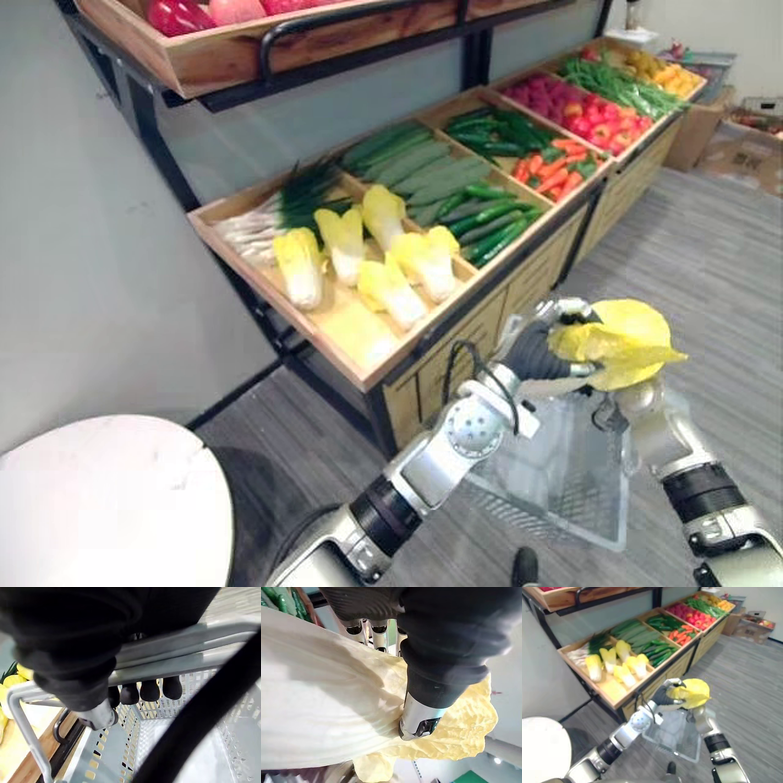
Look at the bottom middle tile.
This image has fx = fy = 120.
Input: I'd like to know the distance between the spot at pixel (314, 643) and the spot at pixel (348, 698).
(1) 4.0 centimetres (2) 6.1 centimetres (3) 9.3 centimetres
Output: (2)
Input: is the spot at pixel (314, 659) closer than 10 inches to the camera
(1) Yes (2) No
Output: (1)
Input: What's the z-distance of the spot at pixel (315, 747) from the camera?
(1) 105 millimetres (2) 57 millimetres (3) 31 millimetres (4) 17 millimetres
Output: (1)
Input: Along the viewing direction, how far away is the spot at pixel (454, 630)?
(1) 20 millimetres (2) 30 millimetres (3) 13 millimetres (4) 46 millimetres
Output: (4)
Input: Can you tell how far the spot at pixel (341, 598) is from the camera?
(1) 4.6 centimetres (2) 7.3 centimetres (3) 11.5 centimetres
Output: (2)
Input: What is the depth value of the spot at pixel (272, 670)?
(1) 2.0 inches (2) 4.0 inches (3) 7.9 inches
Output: (2)
